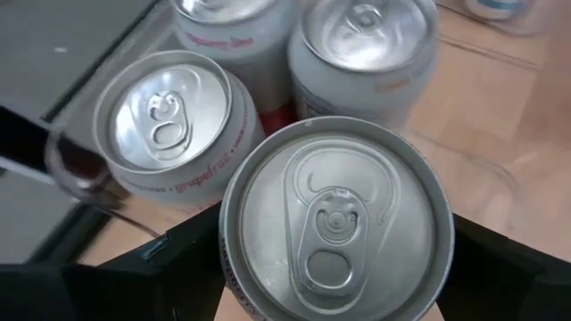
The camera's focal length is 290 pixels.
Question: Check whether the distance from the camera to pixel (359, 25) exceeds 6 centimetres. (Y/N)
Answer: Y

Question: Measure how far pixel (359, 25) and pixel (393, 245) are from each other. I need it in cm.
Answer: Around 8.8 centimetres, point to point.

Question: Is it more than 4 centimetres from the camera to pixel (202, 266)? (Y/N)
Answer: Y

